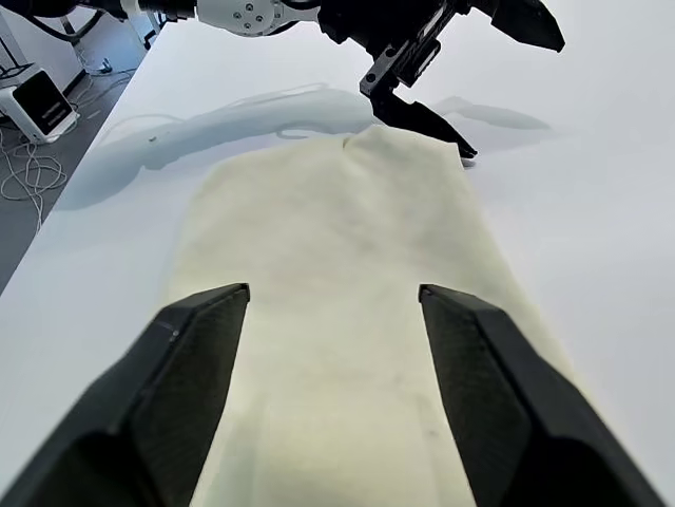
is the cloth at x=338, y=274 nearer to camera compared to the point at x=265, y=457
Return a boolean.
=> false
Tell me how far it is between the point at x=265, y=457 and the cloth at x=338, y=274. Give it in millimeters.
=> 90 mm
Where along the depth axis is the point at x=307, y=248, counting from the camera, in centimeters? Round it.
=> 19 cm
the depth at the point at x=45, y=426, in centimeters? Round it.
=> 14 cm
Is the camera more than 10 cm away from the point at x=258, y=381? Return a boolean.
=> true
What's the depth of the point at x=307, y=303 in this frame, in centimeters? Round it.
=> 16 cm
